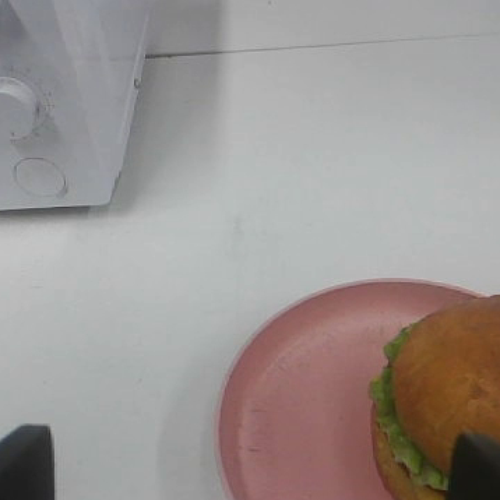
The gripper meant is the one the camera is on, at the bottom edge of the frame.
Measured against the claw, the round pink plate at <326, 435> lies right.
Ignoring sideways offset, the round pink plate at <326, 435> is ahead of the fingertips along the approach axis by 22.0 cm.
